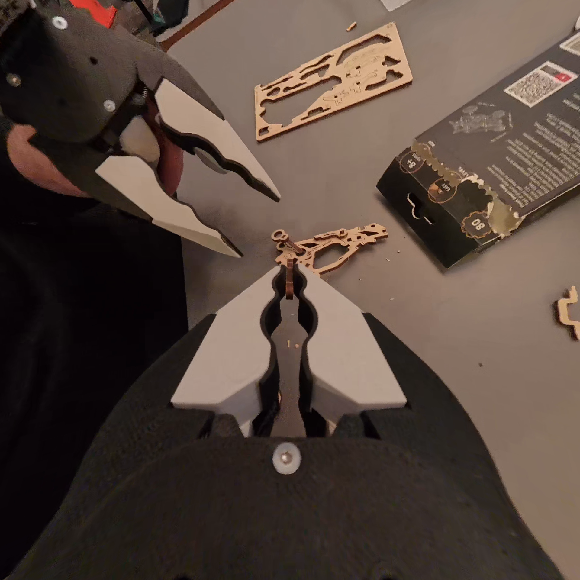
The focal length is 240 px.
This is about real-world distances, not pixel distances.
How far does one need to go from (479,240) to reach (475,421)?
11.5cm

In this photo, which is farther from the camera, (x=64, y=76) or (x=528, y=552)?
(x=64, y=76)

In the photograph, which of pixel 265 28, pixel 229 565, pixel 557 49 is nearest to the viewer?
pixel 229 565

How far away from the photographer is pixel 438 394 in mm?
66

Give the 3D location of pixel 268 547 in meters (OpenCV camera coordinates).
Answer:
(-0.003, 0.041, 0.039)

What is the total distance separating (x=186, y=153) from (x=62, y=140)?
20.9cm

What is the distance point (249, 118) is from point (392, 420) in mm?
352

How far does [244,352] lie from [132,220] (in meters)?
0.33

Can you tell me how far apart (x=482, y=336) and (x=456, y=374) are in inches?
1.21

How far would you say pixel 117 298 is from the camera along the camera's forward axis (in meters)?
0.26

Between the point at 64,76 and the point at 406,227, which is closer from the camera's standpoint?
the point at 64,76

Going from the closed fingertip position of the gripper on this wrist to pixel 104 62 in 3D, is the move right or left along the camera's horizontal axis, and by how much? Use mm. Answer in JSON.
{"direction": "left", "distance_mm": 109}

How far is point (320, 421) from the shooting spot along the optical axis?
182 mm

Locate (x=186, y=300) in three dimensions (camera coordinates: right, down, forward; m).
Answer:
(-0.109, 0.011, 0.257)

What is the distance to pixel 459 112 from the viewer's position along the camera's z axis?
18.0cm

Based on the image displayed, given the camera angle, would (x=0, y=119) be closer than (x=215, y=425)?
No

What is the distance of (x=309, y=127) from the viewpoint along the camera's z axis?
26.5cm

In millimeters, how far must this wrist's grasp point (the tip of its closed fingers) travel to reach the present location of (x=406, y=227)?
113

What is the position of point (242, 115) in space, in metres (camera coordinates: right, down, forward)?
(-0.060, -0.220, 0.307)

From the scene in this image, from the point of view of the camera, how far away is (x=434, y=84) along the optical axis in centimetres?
22.6

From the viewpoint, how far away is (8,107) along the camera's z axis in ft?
0.43

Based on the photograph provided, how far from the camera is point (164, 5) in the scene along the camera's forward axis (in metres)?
0.45

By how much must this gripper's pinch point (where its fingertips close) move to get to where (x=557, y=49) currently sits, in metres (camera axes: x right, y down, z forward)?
(0.184, -0.151, 0.016)

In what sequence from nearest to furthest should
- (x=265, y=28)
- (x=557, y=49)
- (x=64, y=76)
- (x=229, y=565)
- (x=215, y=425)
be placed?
(x=229, y=565) → (x=215, y=425) → (x=64, y=76) → (x=557, y=49) → (x=265, y=28)

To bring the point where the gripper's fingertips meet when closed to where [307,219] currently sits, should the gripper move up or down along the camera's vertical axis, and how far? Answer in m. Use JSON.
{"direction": "up", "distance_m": 0.053}

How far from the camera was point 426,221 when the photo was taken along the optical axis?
0.593 ft

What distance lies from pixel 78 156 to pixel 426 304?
0.813ft
